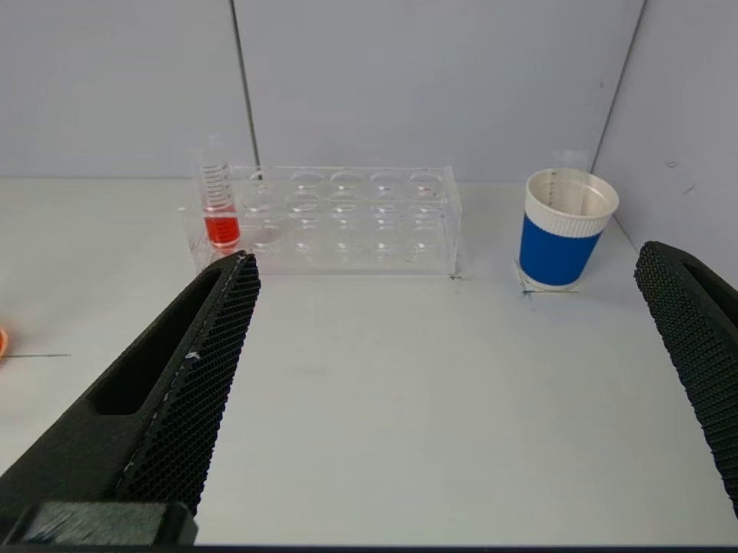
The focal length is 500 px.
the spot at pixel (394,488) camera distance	31 cm
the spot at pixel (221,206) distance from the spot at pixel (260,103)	16 cm
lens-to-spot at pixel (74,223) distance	53 cm
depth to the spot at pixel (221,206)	44 cm
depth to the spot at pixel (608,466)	32 cm
